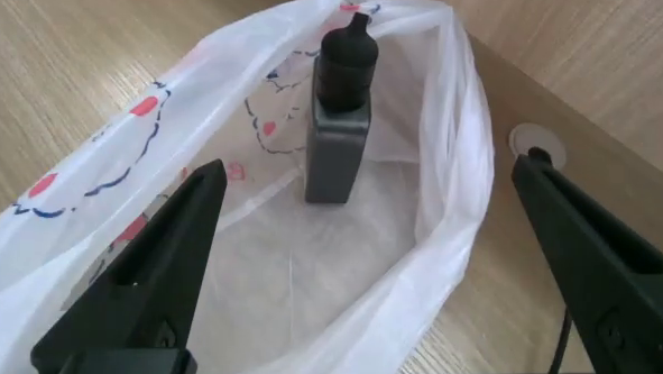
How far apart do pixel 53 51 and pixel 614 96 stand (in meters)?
0.512

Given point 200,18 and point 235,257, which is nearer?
point 235,257

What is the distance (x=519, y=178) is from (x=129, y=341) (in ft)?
0.378

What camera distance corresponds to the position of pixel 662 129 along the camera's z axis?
326 millimetres

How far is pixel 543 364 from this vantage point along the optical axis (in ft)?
0.859

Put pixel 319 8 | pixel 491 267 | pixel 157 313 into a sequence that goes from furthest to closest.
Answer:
pixel 491 267 > pixel 319 8 > pixel 157 313

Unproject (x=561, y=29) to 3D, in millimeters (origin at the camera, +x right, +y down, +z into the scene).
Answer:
(212, -145, 330)

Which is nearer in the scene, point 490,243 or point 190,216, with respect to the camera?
point 190,216

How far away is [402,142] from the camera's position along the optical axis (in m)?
0.312

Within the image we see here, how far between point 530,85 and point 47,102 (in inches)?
17.94

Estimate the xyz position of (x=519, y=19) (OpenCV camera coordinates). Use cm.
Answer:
(18.5, -16.4, 35.1)

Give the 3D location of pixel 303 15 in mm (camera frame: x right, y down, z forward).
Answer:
(-16, -101, 215)

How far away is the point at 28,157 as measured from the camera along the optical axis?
0.275 m

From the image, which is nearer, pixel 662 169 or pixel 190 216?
pixel 190 216

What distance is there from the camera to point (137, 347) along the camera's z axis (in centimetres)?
6.8

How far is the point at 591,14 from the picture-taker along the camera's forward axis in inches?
12.07

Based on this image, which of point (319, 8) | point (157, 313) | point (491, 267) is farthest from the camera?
point (491, 267)

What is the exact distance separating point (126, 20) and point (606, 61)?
1.474 ft

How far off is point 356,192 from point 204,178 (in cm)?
19.2

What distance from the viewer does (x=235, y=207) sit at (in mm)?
275

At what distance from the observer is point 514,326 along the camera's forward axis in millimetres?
271

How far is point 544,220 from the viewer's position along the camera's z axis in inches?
4.03

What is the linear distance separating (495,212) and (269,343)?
21.4 centimetres
